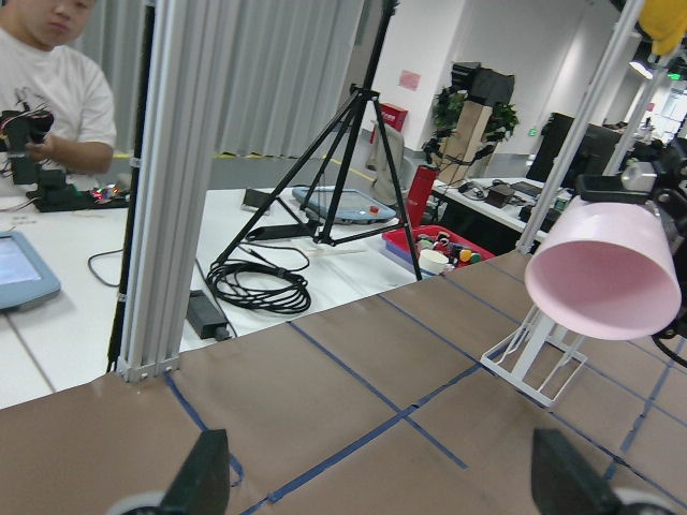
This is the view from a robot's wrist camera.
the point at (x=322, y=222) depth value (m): 1.294
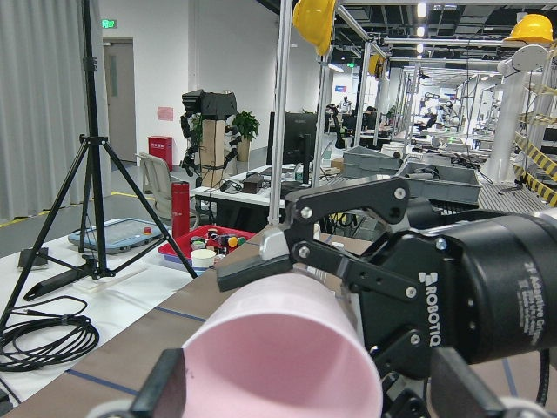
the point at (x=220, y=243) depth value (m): 1.440
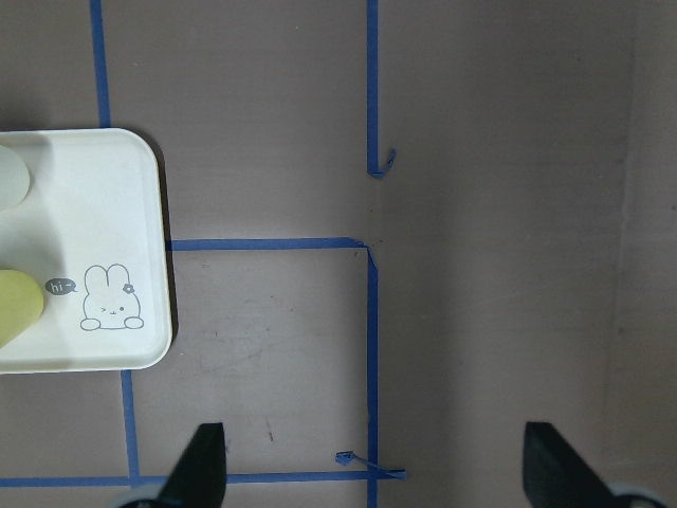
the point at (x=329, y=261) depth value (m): 0.465
